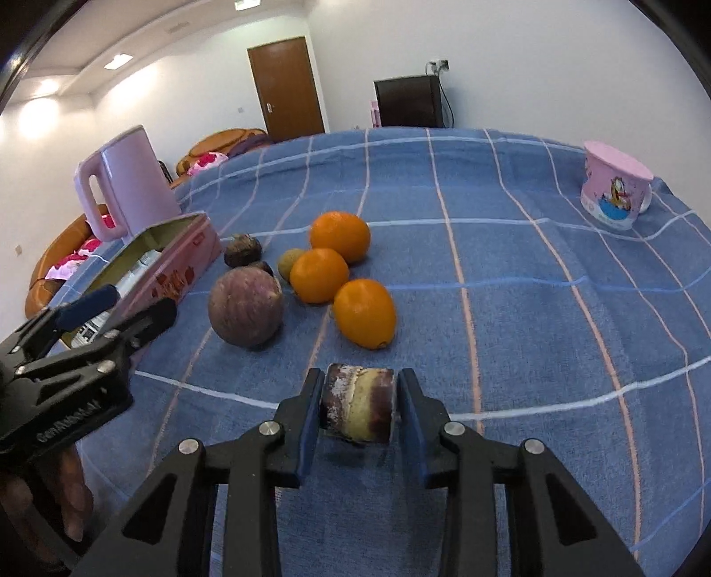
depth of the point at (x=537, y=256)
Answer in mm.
Around 183 millimeters

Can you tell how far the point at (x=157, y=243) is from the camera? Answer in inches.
Around 11.9 inches

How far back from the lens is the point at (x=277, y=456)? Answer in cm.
Around 6.7 centimeters

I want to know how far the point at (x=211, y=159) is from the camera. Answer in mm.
Around 2700 millimeters

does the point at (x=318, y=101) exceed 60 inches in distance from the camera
Yes

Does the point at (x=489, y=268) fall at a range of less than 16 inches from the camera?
Yes

